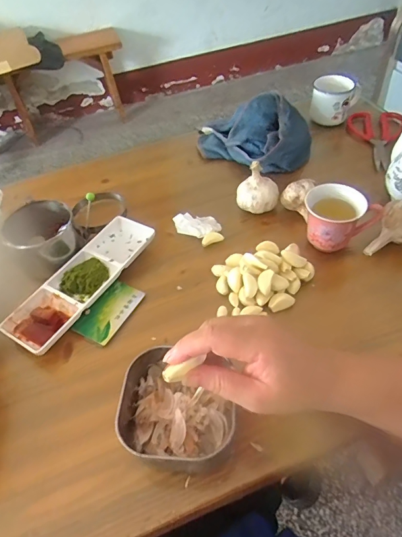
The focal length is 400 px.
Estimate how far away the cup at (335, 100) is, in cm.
72.2
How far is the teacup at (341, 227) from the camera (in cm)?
50.9
